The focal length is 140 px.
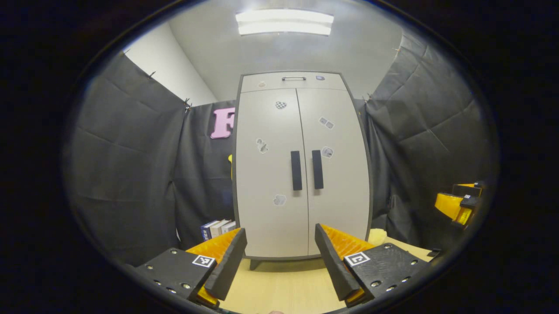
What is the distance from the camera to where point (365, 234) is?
39.0 cm

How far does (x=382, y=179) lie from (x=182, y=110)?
1.89m

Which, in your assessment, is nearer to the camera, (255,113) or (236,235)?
(236,235)

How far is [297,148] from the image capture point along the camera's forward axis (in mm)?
510

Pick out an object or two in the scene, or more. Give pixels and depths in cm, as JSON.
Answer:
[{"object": "tall light-grey shoe cabinet", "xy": [301, 131], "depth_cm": 52.1}]

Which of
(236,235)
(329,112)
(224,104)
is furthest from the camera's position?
(224,104)

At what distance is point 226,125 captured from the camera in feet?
3.58

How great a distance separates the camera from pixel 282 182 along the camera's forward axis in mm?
493

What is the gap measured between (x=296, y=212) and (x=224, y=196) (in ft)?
2.32

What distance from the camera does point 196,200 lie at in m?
0.94

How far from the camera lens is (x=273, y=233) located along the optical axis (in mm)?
459

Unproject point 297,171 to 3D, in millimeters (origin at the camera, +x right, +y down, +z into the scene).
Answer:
(64, 47, 465)

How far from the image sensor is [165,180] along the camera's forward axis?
0.80m

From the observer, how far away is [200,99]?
6.388 ft

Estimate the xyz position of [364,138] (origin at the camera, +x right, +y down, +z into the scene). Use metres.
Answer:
(0.334, -0.092, 0.462)

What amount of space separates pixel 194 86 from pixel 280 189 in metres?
2.40

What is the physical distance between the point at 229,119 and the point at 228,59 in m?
1.54

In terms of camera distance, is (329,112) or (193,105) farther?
(193,105)
